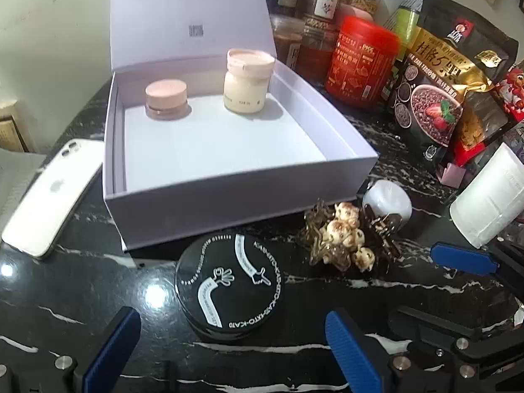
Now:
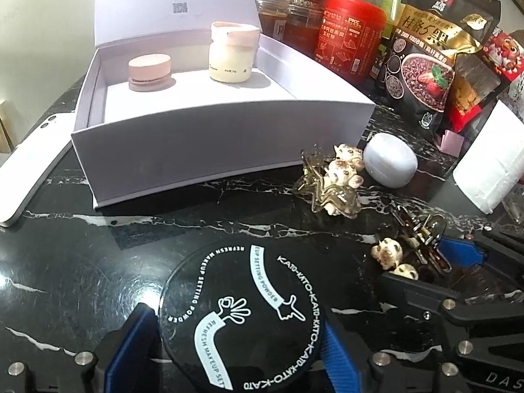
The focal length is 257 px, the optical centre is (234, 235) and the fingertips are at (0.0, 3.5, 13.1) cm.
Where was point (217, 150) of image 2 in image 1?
[233, 206]
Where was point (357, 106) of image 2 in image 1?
[361, 160]
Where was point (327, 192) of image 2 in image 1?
[324, 247]
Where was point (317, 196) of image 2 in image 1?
[315, 251]
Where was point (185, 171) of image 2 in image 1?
[202, 222]
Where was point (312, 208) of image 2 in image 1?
[310, 260]
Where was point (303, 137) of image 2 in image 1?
[308, 189]
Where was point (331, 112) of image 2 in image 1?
[335, 168]
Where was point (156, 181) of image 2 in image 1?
[177, 230]
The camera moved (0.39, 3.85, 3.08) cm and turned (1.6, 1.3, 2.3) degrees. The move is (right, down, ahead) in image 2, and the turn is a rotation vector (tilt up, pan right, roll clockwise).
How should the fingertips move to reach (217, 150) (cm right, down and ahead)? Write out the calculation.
In image 1: (233, 206)
Lens distortion: small
Without the rotation = (233, 206) rotated by (-1.6, -1.3, -2.3) degrees = (226, 213)
Shift in y = 213 - 150 = 63 px
Pixels from centre = 213 - 235 = -22 px
Depth = (focal length * move down - pixels from centre * move ahead) / shift = (257 * 3.85 - (-22) * 3.08) / 63 = (989.45 - (-67.76)) / 63 = 1057.21 / 63 = 16.8 cm
Right of the camera ~ -1.1 cm
Down from the camera ~ -5.8 cm
From the fingertips = (right, down, depth) - fingertips = (-1.1, -5.8, 16.8) - (0.0, 3.5, 13.1) = (-1.1, -9.3, 3.7) cm
Would the fingertips close on that exact spot? no
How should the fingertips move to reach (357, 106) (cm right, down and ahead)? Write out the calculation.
In image 1: (361, 160)
Lens distortion: too large to triangulate
Depth ~ 16.5 cm
Right of the camera ~ 9.6 cm
Down from the camera ~ -10.1 cm
From the fingertips = (right, down, depth) - fingertips = (9.6, -10.1, 16.5) - (0.0, 3.5, 13.1) = (9.6, -13.6, 3.4) cm
Would the fingertips close on that exact spot? no
